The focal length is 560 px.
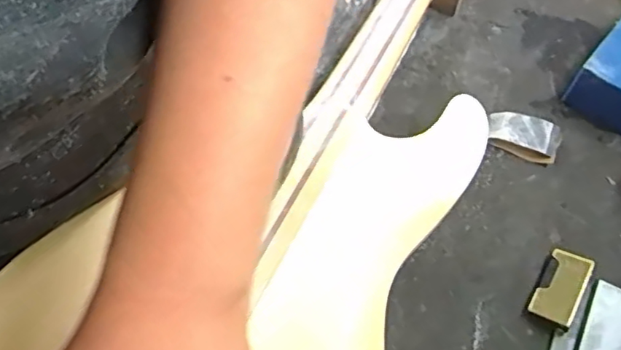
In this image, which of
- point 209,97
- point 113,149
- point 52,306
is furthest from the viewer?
point 52,306

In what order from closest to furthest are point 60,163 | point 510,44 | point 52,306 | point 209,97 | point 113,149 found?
1. point 209,97
2. point 60,163
3. point 113,149
4. point 52,306
5. point 510,44

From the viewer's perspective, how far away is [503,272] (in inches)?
19.92

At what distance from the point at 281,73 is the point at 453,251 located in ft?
1.067

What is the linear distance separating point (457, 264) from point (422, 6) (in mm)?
290

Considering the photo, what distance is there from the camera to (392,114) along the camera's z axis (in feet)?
1.970

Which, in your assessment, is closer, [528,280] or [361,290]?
[361,290]

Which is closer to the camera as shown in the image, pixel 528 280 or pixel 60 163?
pixel 60 163

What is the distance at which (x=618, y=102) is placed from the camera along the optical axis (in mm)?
561

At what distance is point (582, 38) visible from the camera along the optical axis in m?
0.669

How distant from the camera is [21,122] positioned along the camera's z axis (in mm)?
204

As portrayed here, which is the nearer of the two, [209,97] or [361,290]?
[209,97]

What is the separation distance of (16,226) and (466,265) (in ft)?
1.188

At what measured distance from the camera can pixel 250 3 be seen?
0.237 metres

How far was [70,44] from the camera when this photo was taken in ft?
0.652

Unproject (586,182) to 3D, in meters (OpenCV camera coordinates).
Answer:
(0.275, 0.008, 0.560)

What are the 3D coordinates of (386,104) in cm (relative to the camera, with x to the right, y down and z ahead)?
(8.3, -7.6, 61.0)

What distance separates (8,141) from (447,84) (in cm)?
50.0

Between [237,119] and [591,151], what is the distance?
46.9 cm

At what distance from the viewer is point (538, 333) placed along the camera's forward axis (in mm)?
476

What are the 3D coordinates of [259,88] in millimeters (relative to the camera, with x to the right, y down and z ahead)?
(-22, -36, 236)

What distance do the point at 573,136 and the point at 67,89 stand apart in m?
0.528

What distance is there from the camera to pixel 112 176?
39.3cm
